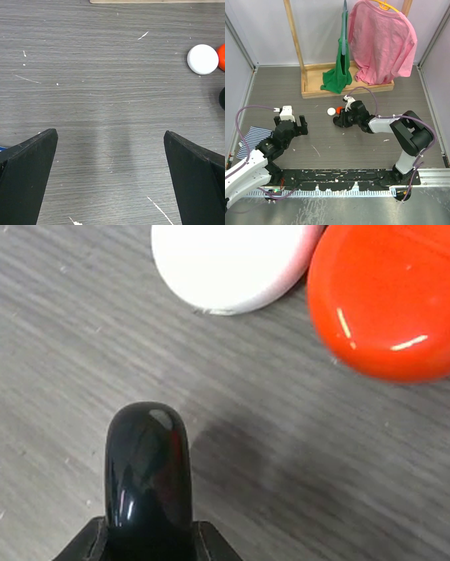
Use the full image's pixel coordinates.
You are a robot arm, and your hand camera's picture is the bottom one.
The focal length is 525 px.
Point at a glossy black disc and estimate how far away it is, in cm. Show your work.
Position in the image: (148, 492)
Edges: (105, 498), (190, 498)
Size in pixels = 190 - 105 = 85 px
True size ≈ 2.0 cm
Depth = focal length × true size / size in pixels = 525 × 2.0 / 85 = 12.4 cm
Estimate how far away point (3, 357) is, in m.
0.21
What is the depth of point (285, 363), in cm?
15.1
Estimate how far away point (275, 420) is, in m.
0.15
